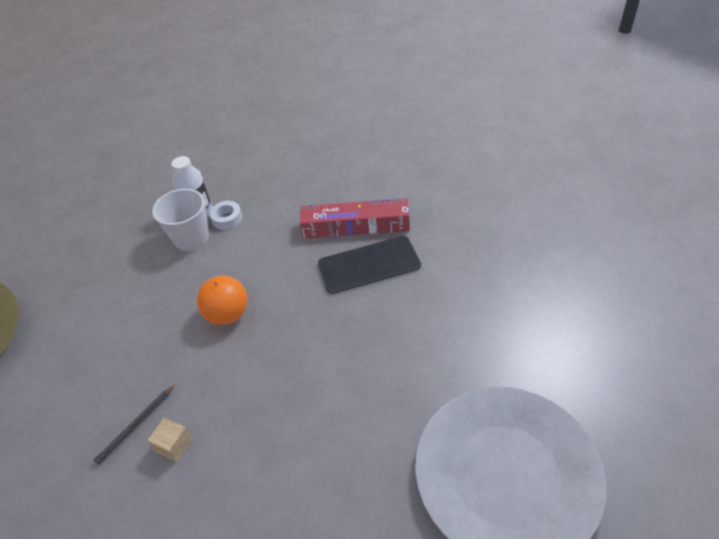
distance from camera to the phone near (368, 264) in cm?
96
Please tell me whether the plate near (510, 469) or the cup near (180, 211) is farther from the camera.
cup
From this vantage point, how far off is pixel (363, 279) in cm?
94
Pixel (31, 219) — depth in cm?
110
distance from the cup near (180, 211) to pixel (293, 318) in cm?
30
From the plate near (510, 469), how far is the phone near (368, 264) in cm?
38
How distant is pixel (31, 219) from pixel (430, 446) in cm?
84
